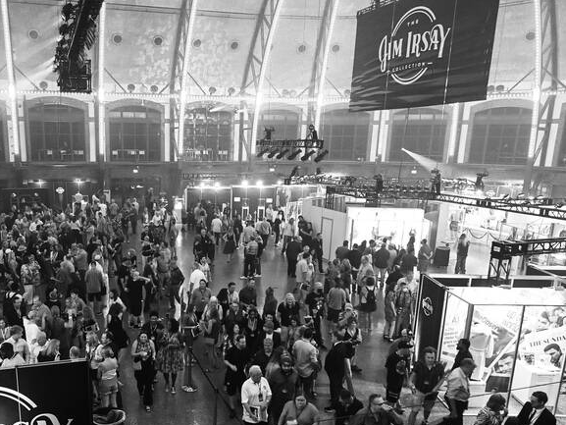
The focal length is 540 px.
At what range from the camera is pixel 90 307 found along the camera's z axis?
1059 centimetres

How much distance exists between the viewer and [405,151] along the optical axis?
113ft

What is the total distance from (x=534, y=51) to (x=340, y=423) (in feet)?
90.6

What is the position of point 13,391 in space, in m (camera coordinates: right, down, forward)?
(-2.79, 1.84, 5.08)

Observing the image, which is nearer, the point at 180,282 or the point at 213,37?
the point at 180,282

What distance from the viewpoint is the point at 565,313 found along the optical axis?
9521 millimetres

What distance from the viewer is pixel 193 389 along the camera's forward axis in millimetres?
8619

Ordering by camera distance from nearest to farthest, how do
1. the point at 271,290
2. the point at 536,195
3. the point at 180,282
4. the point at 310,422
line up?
the point at 310,422 < the point at 271,290 < the point at 180,282 < the point at 536,195

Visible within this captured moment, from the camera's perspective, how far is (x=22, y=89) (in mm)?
27997

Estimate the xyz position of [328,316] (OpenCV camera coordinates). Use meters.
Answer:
(0.90, 2.23, 11.58)

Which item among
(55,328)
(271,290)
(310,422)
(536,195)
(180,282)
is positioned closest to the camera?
(310,422)

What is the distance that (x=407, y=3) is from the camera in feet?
39.9

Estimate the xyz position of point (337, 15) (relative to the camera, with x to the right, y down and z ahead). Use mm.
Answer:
(2739, -10759, 32437)

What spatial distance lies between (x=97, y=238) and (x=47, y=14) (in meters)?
16.1

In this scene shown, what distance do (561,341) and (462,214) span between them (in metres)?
11.1

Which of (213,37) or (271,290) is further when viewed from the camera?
(213,37)

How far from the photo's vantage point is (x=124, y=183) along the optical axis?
31017mm

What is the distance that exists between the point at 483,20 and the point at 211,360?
25.2 feet

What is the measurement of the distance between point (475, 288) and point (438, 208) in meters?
12.5

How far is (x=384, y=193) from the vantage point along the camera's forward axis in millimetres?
22669

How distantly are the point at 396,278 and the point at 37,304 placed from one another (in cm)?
828

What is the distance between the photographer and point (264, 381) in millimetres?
6633

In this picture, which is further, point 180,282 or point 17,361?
point 180,282
